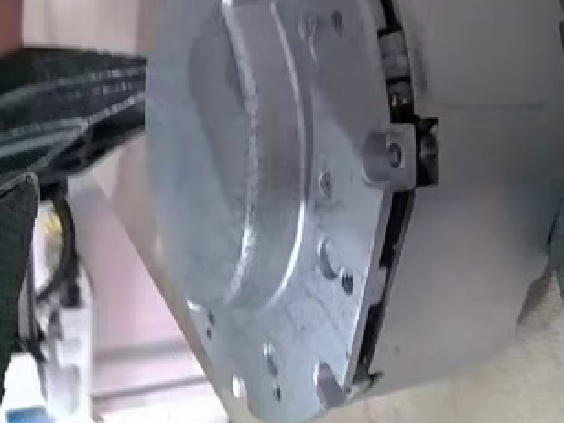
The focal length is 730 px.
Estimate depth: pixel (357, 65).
8.5cm.
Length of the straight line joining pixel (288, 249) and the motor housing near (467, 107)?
3.3cm.
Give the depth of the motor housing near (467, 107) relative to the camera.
8.4cm.
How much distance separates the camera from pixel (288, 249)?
10.3cm.
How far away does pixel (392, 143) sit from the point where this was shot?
8.2cm.
